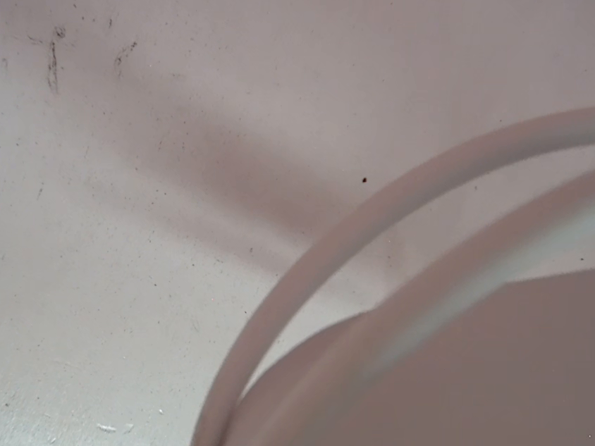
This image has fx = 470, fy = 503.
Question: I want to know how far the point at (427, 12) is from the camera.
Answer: I'd estimate 26.2 cm.

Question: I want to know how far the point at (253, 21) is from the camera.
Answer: I'd estimate 21.5 cm.

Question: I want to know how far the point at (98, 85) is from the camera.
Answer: I'd estimate 18.3 cm.

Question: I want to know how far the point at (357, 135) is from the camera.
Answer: I'd estimate 25.0 cm.

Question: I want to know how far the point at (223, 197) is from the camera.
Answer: I'd estimate 21.6 cm.

